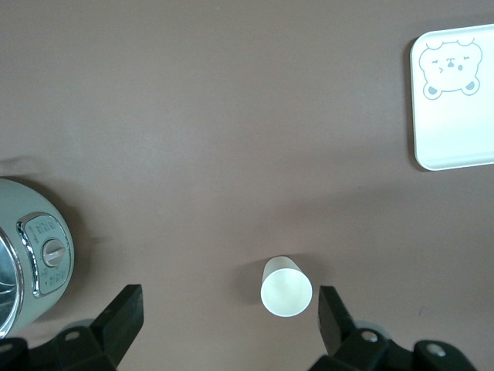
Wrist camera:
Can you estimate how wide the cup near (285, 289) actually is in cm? Roughly 7.1 cm
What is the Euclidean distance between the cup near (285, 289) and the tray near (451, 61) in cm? Roughly 45.2 cm
